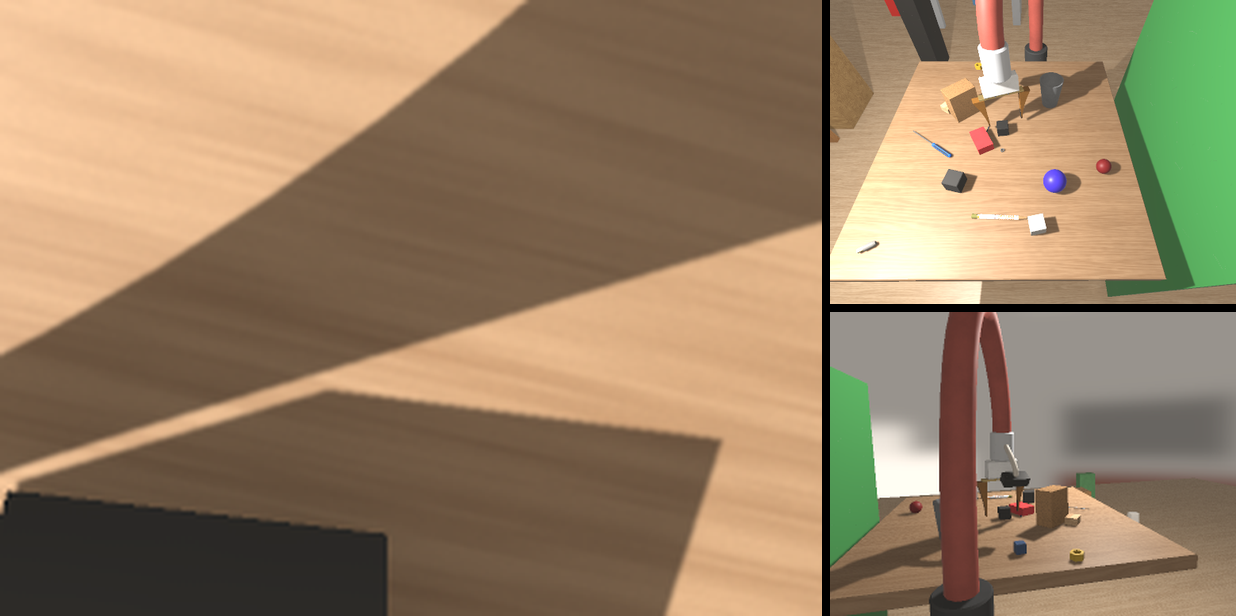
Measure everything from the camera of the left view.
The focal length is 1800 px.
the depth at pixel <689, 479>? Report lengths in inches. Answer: about 6.1 inches
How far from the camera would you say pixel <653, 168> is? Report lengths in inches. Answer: about 5.5 inches
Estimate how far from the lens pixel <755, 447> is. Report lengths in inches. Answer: about 6.1 inches
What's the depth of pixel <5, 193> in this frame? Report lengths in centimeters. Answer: about 13.9 centimeters
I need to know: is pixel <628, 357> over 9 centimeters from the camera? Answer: yes
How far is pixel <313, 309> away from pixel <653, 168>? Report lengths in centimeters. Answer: about 3.0 centimeters
